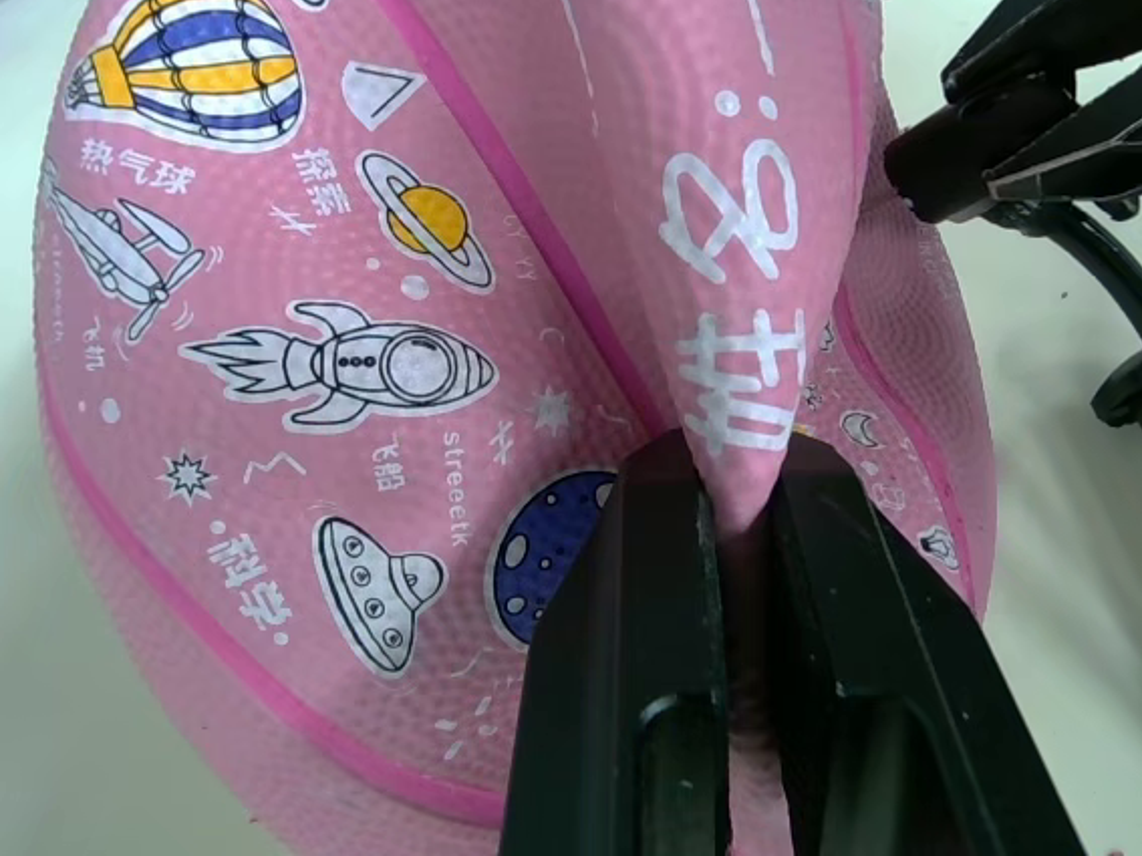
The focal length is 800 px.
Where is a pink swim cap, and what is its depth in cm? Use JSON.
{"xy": [446, 196], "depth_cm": 9.8}
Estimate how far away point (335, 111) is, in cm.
9.5
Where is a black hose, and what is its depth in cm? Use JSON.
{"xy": [1058, 222], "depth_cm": 14.3}
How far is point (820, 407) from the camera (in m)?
0.12
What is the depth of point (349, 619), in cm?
8.6
